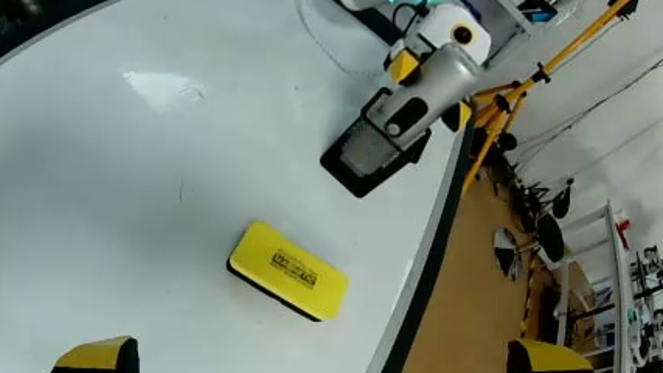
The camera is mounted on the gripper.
Work out how far the yellow eraser is from the camera's viewpoint. Give it in centimetres. Answer in a sentence.
Answer: The camera sees the yellow eraser at a depth of 27.9 cm.
I need the length of the yellow eraser. Give it in centimetres. Answer in a sentence.
Answer: In real life, the yellow eraser is about 10.5 cm long.
